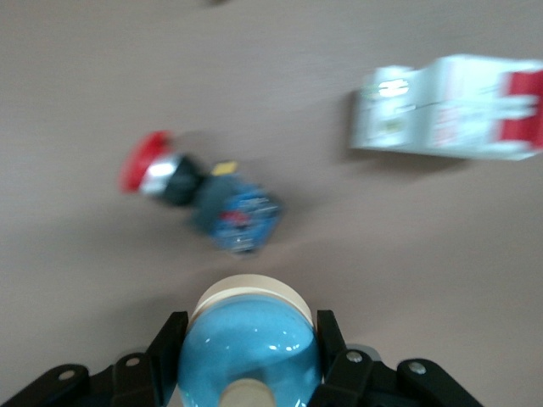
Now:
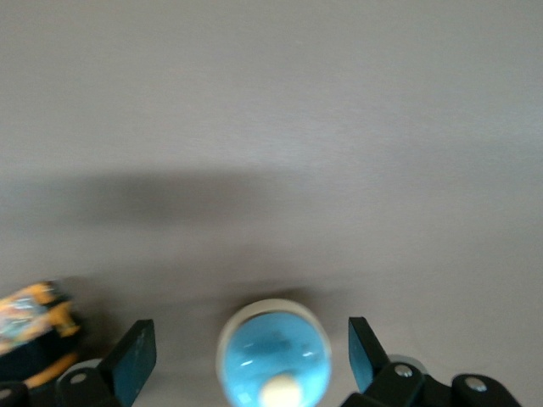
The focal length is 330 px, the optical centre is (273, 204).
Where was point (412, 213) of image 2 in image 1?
out of view
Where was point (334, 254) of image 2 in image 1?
out of view
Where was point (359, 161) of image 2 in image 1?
out of view
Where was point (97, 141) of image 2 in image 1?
out of view
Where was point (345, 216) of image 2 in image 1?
out of view
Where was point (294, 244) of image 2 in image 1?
out of view
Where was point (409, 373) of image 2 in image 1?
on the gripper
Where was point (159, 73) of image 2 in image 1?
out of view
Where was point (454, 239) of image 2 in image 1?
out of view
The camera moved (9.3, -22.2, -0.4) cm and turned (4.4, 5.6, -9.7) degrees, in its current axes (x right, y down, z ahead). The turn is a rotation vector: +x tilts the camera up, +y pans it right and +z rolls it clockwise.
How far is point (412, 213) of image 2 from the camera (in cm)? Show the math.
In image 1: out of view, so can't triangulate
Estimated depth ≈ 19.9 cm
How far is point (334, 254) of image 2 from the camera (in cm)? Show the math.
In image 1: out of view, so can't triangulate
Estimated depth ≈ 19.7 cm
